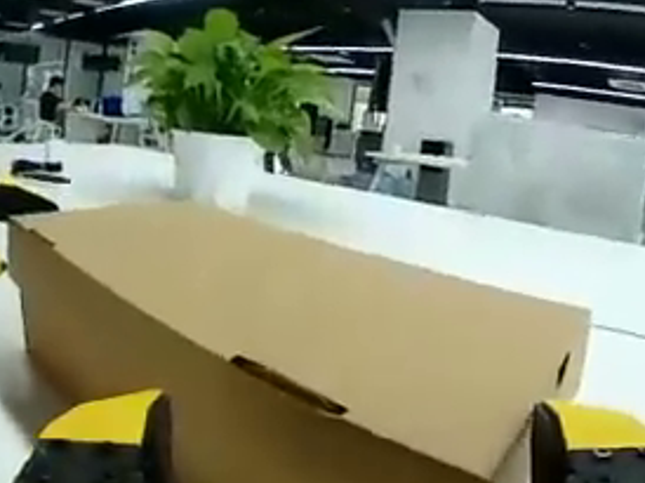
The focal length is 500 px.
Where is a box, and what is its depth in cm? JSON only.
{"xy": [351, 392], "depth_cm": 12.2}
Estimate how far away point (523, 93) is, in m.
5.398
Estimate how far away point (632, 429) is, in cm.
8.1
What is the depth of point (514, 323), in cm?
17.2
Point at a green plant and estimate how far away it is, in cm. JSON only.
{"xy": [220, 81], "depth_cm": 74.5}
